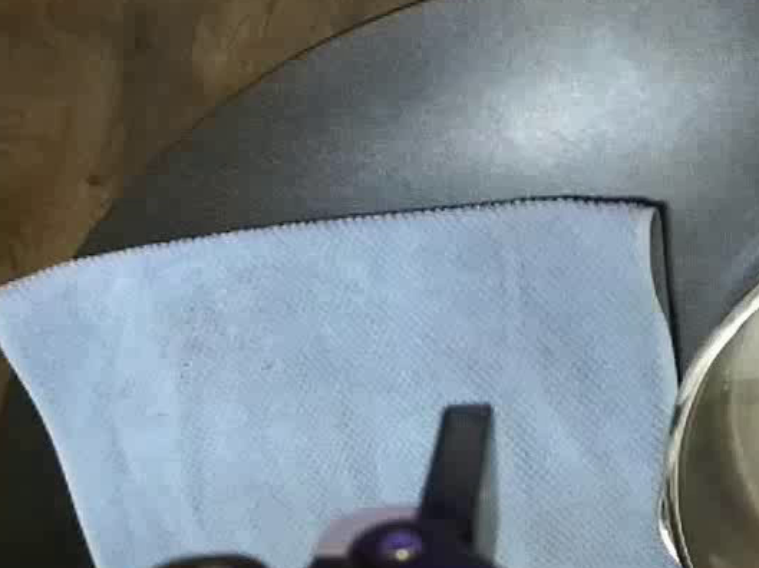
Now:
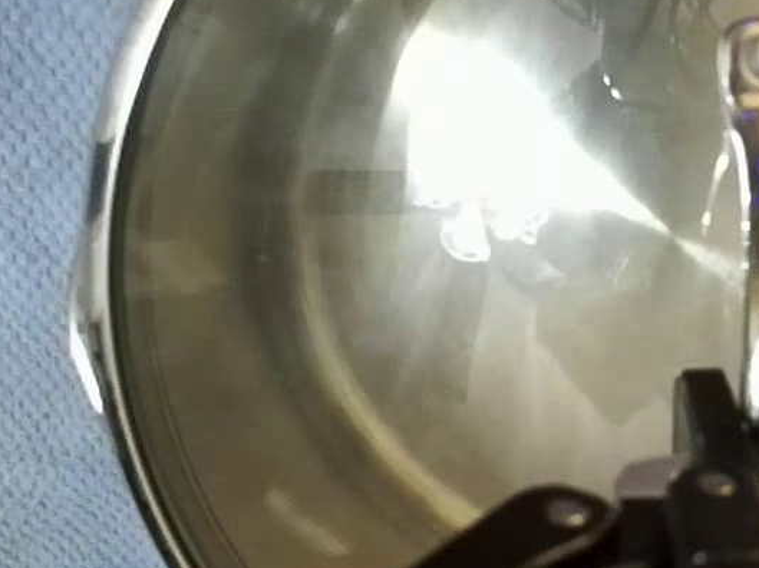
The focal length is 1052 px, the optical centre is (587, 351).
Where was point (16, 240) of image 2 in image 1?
[591, 450]
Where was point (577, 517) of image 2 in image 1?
on the gripper
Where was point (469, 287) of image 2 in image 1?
out of view
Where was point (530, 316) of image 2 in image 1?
out of view
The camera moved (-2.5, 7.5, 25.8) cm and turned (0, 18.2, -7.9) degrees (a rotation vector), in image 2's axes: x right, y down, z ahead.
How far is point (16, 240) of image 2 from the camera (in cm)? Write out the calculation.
In image 1: (591, 450)
Lens distortion: small
Corrected for the turn = (591, 450) rotated by (0, -18.2, 7.9) degrees = (232, 431)
Shift in x = 232 - 16 = 216 px
Pixels from centre = 232 - 587 = -355 px
Depth = (focal length × move right - pixels from centre × move ahead) / shift = (1052 × (-2.5) - (-355) × 25.8) / 216 = (-2630 - (-9159)) / 216 = 6529 / 216 = 30.2 cm
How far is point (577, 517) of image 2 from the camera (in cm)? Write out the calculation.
In image 1: it moves with the camera, so can't triangulate
Estimated depth ≈ 11.8 cm
